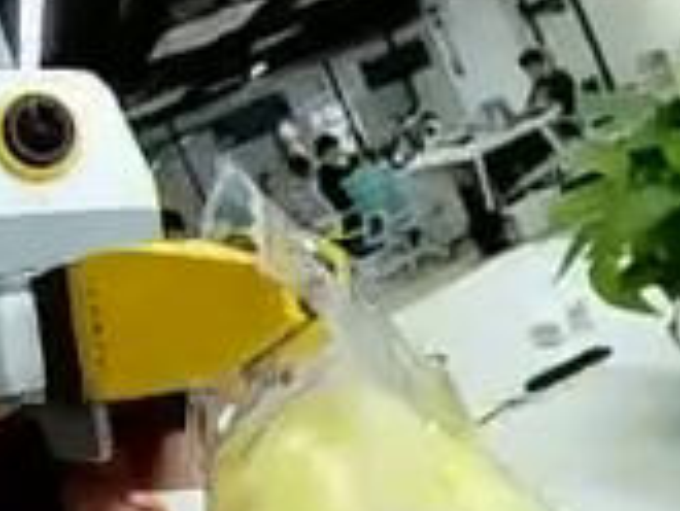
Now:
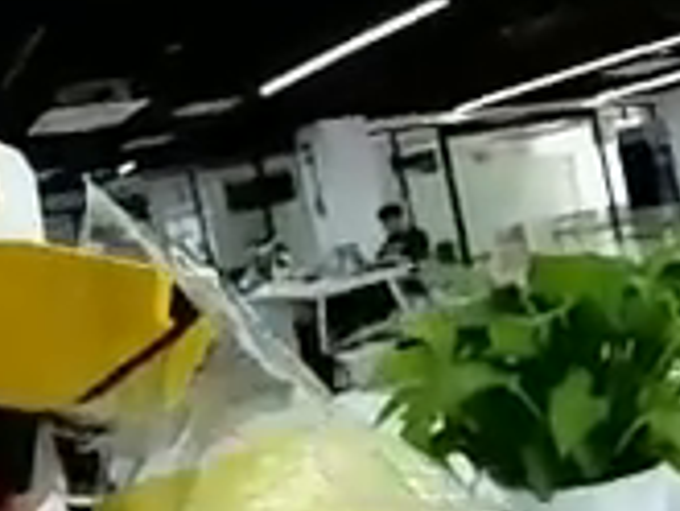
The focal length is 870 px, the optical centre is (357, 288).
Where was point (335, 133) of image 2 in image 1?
out of view
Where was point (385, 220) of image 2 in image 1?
[527, 68]
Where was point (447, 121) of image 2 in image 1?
out of view
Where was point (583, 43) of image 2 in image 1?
out of view
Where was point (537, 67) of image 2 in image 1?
out of view
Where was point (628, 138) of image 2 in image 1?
out of view
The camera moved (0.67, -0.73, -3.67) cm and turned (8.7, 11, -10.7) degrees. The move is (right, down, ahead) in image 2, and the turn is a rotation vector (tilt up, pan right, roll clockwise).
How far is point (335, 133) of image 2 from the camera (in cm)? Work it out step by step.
Match in image 1: out of view, so can't triangulate
Depth by eye ≈ 586.9 cm
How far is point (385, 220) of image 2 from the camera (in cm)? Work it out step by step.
Match in image 1: (527, 68)
Lens distortion: too large to triangulate
Depth by eye ≈ 591.0 cm
